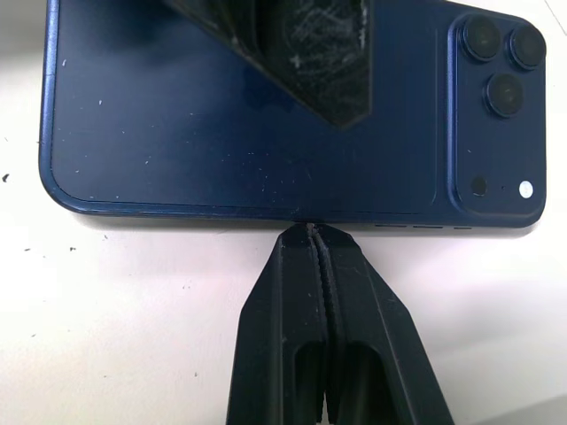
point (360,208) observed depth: 0.097m.
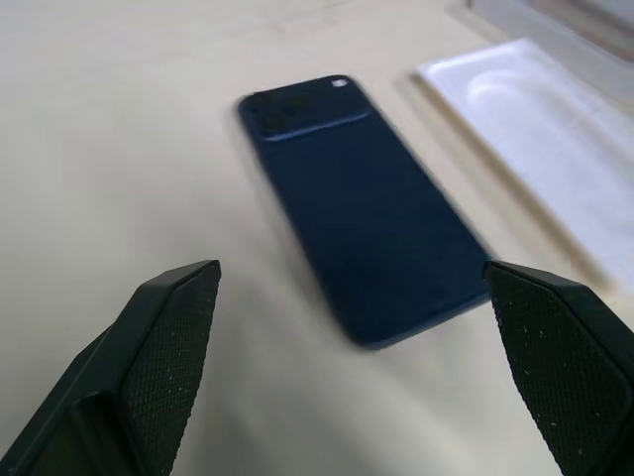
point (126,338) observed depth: 0.063m.
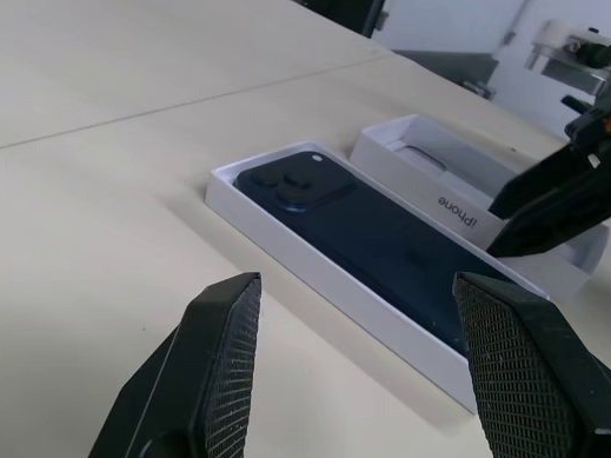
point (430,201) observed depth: 0.313m.
